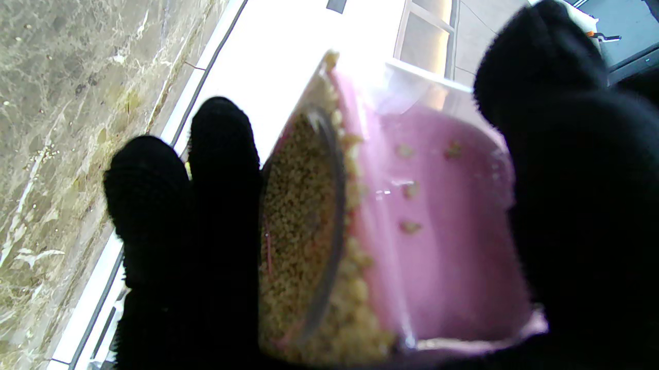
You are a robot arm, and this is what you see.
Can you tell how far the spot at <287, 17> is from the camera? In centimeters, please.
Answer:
57.1 centimetres
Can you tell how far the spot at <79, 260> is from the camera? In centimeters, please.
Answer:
33.7 centimetres
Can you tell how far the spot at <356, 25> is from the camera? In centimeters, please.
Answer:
59.7 centimetres
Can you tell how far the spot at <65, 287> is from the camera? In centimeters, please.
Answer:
32.5 centimetres
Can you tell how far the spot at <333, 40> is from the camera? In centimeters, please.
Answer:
57.6 centimetres
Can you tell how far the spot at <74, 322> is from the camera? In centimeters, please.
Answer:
36.9 centimetres
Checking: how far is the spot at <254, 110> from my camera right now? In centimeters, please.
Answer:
50.6 centimetres
